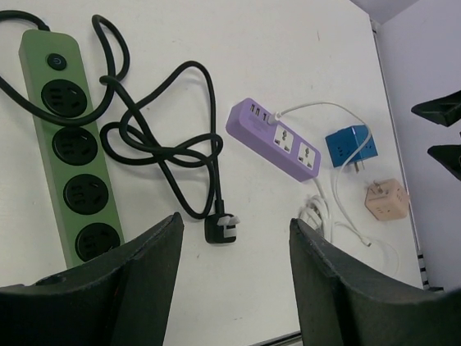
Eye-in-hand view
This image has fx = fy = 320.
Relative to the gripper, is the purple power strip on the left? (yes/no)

no

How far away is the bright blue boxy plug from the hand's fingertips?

I'd put it at 44.7 cm.

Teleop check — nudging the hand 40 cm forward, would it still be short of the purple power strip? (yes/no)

no

